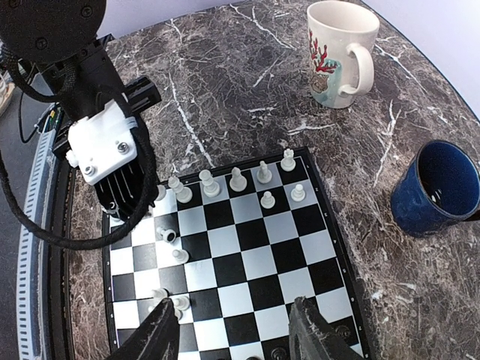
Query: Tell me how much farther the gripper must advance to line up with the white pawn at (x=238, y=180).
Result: approx. 19.9 cm
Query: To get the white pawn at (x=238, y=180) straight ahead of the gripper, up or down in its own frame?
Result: down
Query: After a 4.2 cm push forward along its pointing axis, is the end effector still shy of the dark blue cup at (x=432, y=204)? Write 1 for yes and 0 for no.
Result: 1
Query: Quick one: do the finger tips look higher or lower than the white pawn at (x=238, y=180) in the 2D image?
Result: lower
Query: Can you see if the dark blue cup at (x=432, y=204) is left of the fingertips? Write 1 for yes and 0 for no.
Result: 0
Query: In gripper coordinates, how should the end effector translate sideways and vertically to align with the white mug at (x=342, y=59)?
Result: right 13.1 cm; up 10.3 cm
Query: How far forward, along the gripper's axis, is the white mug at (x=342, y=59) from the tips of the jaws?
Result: approx. 24.3 cm
